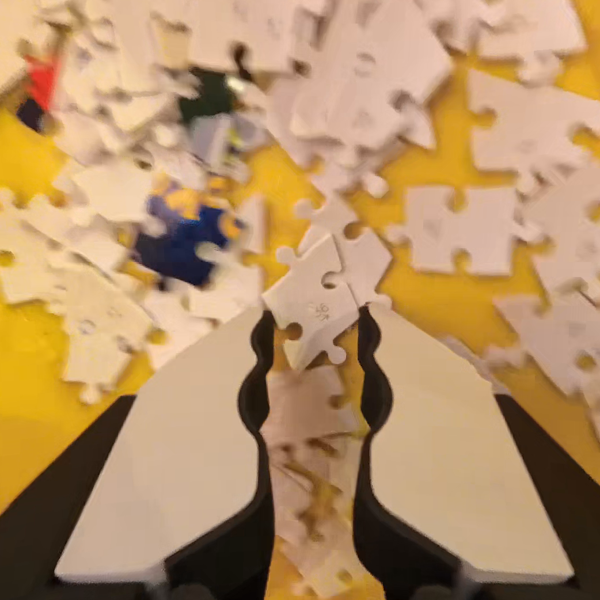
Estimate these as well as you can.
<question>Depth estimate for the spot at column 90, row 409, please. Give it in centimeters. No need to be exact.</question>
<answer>16 cm.</answer>
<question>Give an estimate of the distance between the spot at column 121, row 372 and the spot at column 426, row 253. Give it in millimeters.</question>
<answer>105 mm.</answer>
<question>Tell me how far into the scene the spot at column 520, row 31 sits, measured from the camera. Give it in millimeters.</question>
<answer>127 mm.</answer>
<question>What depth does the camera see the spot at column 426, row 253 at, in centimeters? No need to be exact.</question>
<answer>14 cm.</answer>
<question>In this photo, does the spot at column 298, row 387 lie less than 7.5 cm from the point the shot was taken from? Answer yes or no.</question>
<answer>No.</answer>
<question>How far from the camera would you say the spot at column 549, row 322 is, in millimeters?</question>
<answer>137 mm.</answer>
